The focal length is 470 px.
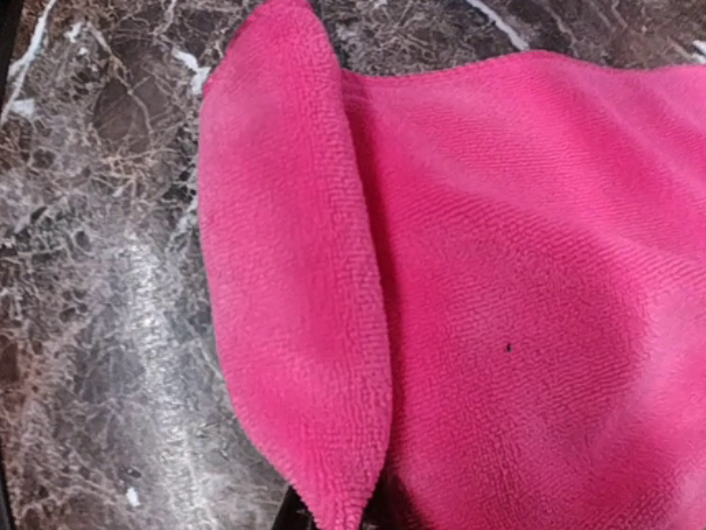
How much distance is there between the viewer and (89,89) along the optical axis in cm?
14.4

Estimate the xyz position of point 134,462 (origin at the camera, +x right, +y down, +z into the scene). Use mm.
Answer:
(-55, 51, 104)

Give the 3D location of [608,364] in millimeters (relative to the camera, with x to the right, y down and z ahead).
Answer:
(59, 23, 95)

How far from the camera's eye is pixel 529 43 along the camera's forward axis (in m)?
0.157

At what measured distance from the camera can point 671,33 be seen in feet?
0.552

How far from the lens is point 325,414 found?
7.9 centimetres

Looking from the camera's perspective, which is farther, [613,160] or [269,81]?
[613,160]

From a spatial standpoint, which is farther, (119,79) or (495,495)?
(119,79)

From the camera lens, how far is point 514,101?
12.8cm

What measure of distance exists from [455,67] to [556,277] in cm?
7.5

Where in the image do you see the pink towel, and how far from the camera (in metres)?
[552,305], 0.101 metres

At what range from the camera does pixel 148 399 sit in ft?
0.360

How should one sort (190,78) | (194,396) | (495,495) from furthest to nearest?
(190,78) > (194,396) > (495,495)

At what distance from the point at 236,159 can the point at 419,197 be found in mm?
44

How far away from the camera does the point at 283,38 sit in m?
0.097

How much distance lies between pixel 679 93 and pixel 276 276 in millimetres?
156

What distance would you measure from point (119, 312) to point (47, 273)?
3.0 centimetres

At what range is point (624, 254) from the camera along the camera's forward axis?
10.1 centimetres
